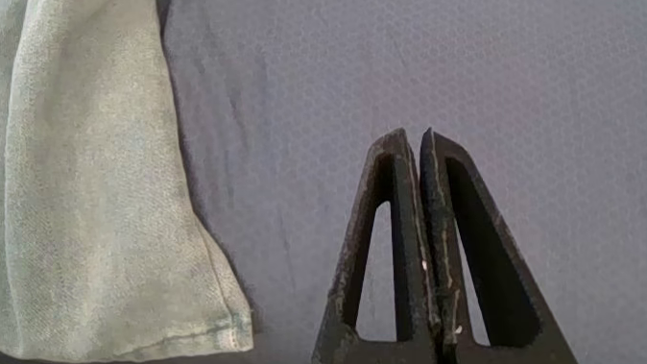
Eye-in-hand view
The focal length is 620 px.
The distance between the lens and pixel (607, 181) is 0.338m.
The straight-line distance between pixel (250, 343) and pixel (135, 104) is 0.155m.
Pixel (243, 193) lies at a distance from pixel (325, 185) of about 0.048m.
